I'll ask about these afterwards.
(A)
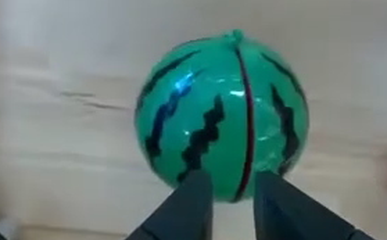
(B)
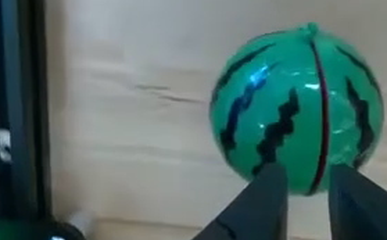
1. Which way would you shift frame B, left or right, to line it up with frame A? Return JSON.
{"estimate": "left"}
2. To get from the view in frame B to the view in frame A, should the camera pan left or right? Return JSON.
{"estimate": "right"}
